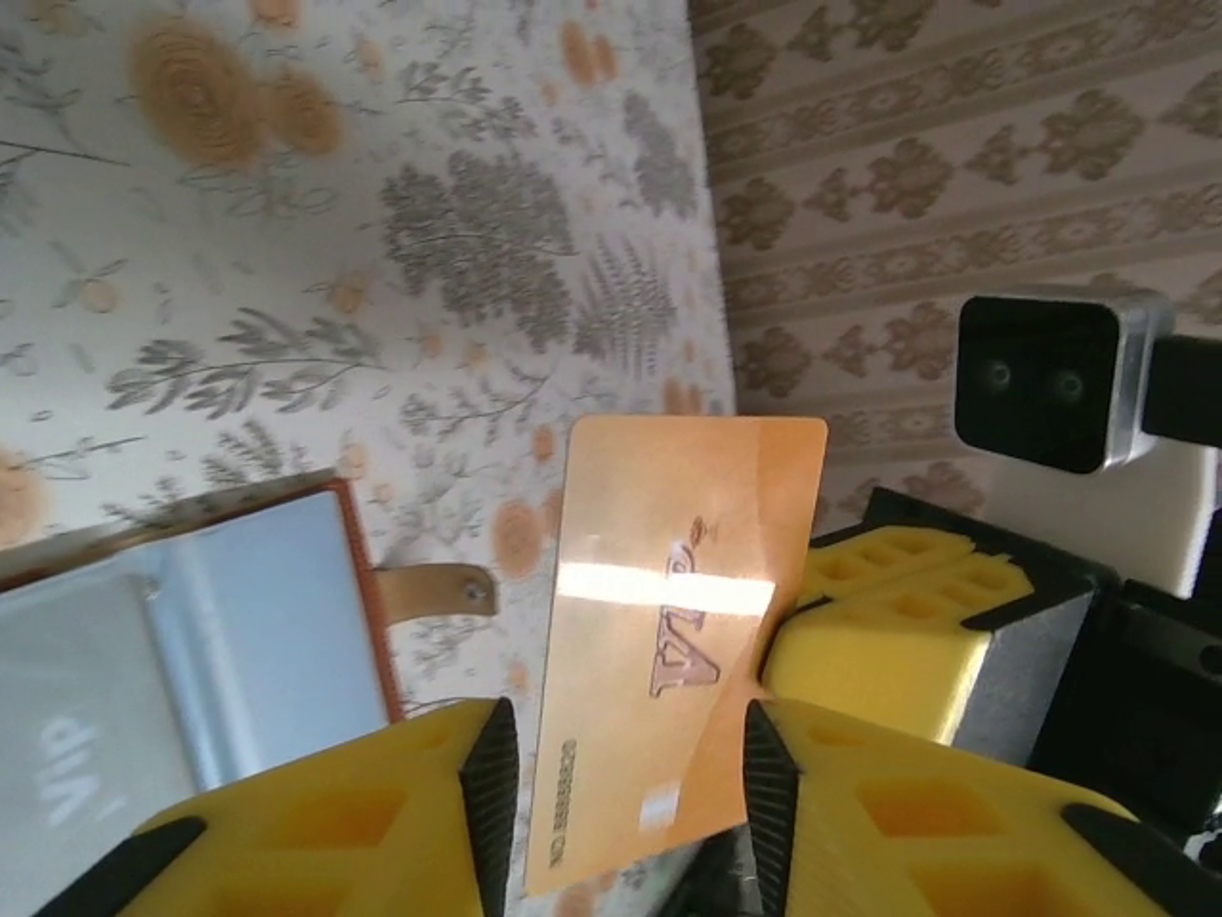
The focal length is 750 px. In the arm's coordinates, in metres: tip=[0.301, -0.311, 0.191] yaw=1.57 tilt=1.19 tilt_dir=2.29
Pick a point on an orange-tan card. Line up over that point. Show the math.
Orange-tan card: pixel (690, 511)
Spot straight below the gripper: (1, 687)
Offset right in the picture ≈ 0.027 m
Offset up in the picture ≈ 0.031 m
Picture right, in the arm's axes = (cos(yaw), sin(yaw)) = (cos(1.57), sin(1.57)) = (0.001, 1.000)
Picture up, in the arm's axes = (-sin(yaw), cos(yaw)) = (-1.000, 0.001)
Move = offset right · picture right + offset up · picture up = 0.027 · (0.001, 1.000) + 0.031 · (-1.000, 0.001) = (-0.031, 0.027) m
Goal = tip + move = (0.301, -0.311) + (-0.031, 0.027) = (0.270, -0.284) m
Distance to move = √((-0.031)² + 0.027²) = 0.041 m
Lined up to begin with (within 0.02 m)? 0.041 ≥ 0.02, so no
